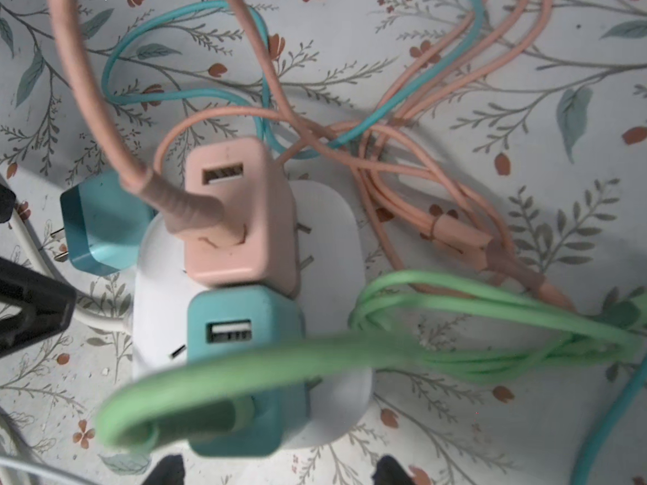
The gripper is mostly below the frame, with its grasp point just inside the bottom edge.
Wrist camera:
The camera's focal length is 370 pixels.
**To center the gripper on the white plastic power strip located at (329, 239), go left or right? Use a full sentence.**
The side of the gripper that the white plastic power strip located at (329, 239) is on is the right.

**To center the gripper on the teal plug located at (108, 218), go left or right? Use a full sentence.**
The side of the gripper that the teal plug located at (108, 218) is on is the left.

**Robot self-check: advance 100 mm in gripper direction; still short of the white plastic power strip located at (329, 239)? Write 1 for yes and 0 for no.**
0

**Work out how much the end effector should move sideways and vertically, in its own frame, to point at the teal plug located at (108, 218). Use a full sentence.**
The alignment correction needed for the teal plug located at (108, 218) in the end effector's frame is 7.9 cm to the left and 2.6 cm up.

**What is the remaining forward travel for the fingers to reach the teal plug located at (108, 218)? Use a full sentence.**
The forward offset of the teal plug located at (108, 218) from the gripper's fingertips along the tool axis is 10.5 cm.

